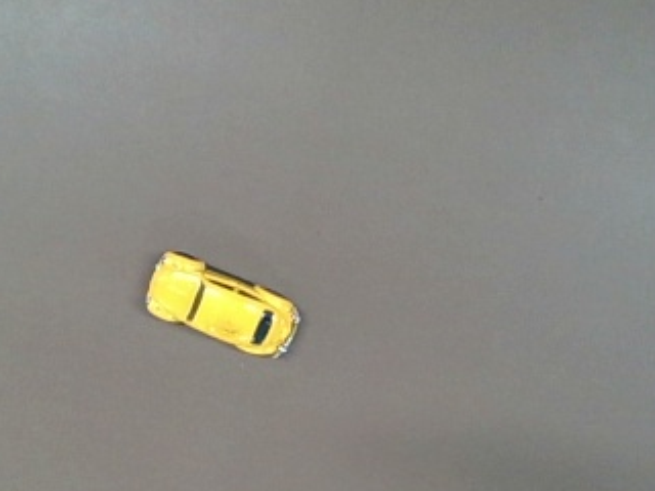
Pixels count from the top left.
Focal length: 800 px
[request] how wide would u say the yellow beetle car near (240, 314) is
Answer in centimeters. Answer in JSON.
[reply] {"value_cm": 4}
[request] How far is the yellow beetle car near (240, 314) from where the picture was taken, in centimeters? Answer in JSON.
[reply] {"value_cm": 55}
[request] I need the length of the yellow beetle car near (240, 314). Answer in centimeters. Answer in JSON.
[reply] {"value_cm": 11}
